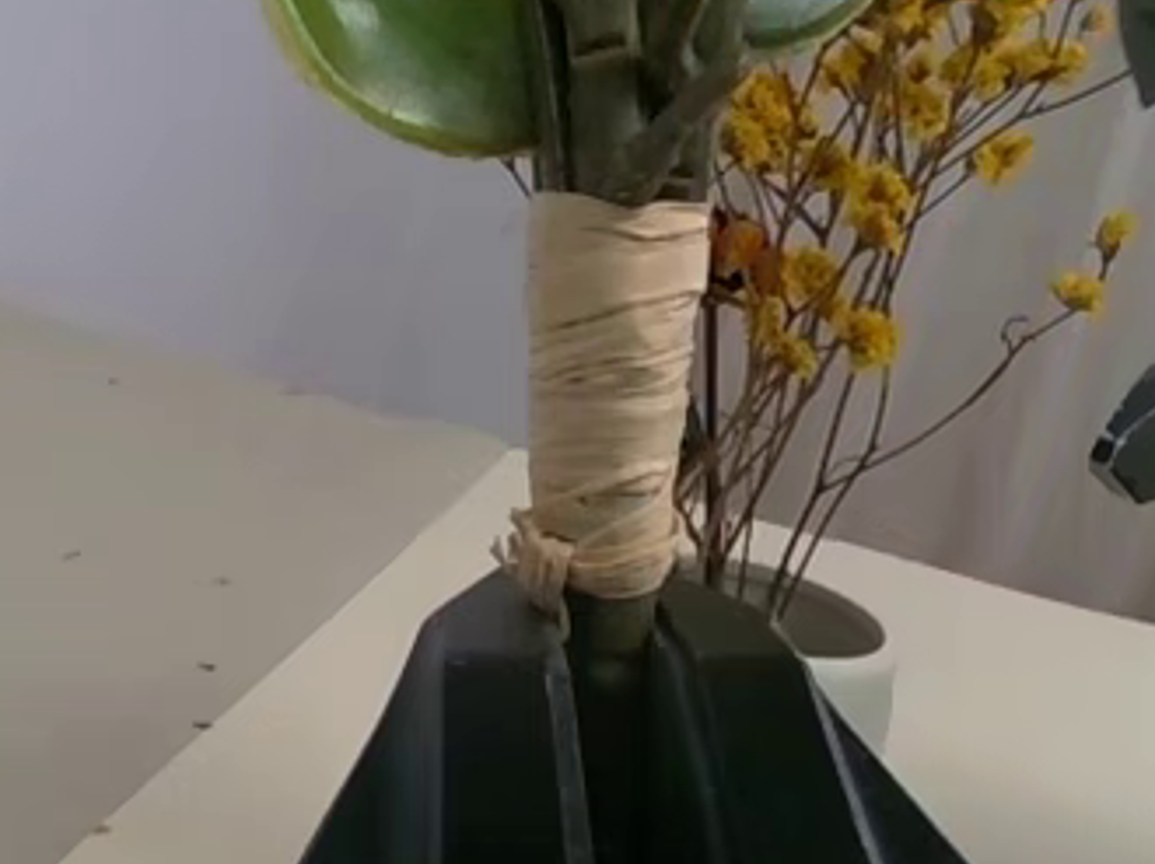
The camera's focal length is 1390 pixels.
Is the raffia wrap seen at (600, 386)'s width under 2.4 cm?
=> yes
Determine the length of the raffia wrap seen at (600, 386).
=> 2.5 cm
